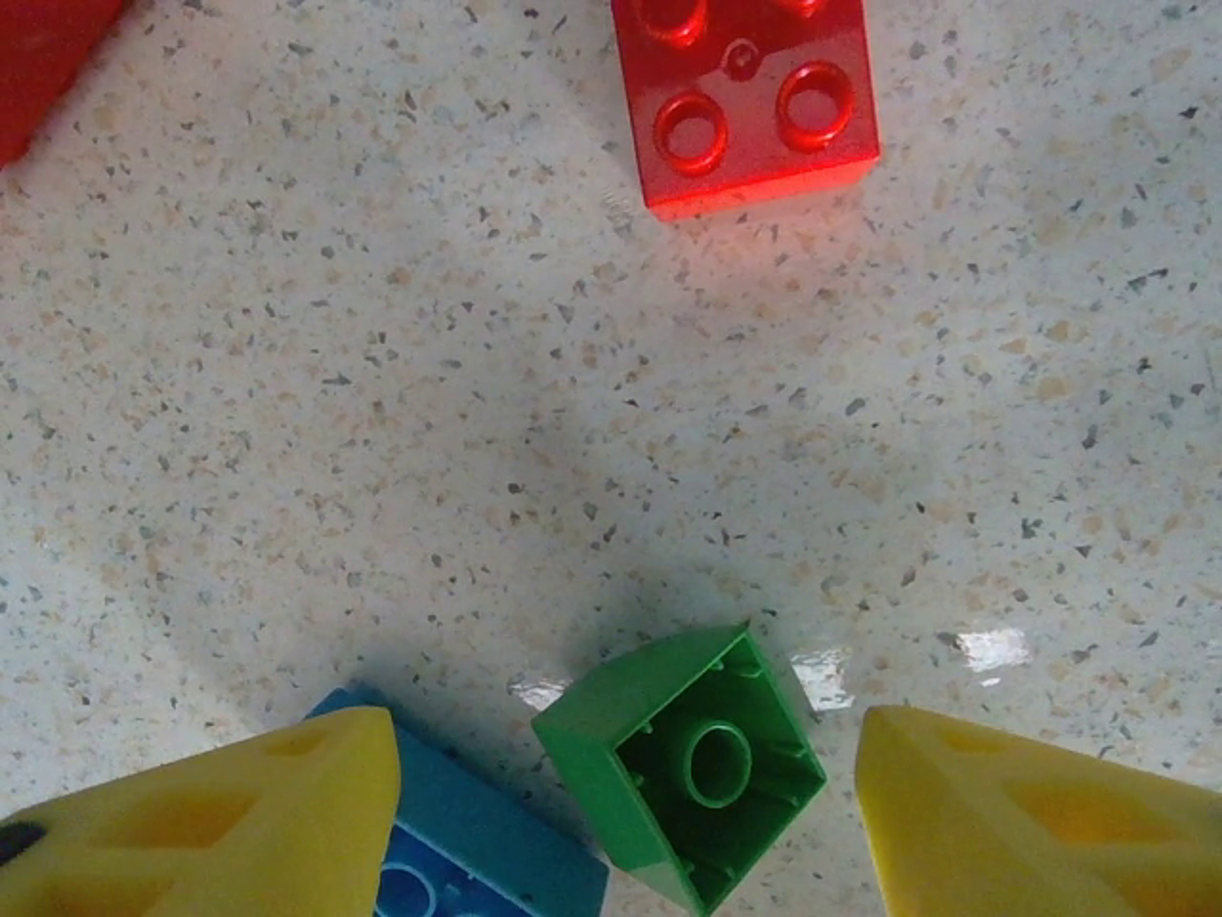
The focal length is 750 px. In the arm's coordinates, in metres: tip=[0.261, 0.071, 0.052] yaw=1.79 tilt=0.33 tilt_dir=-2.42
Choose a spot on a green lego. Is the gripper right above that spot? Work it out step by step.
Green lego: pixel (676, 744)
Spot straight below the gripper: (660, 625)
Error right in the image: about 0.005 m
Error up in the image: about -0.013 m
Image right, in the arm's axes = (cos(yaw), sin(yaw)) = (cos(1.79), sin(1.79)) = (-0.217, 0.976)
Image up, in the arm's axes = (-sin(yaw), cos(yaw)) = (-0.976, -0.217)
Move = error right * image right + error up * image up = 0.005 * (-0.217, 0.976) + (-0.013) * (-0.976, -0.217) = (0.012, 0.008) m
New position = tip + move = (0.261, 0.071) + (0.012, 0.008) = (0.273, 0.079) m
Length of the move = sqrt(0.012^2 + 0.008^2) = 0.014 m
Lined up (within 0.02 m)? 0.014 < 0.02, so yes
